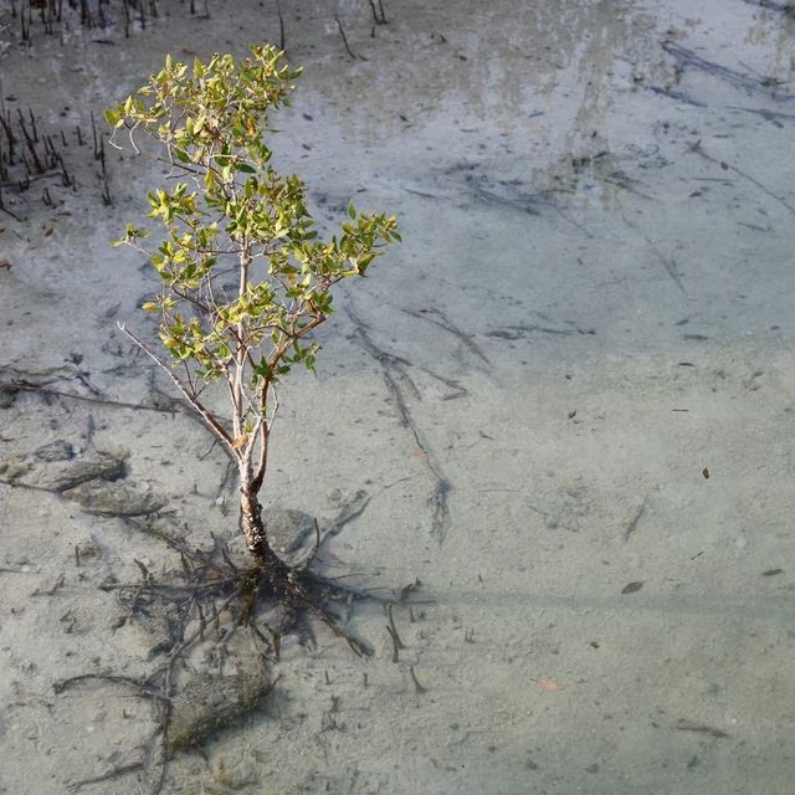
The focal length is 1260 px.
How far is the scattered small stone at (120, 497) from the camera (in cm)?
343.2
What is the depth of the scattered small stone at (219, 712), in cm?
288.7
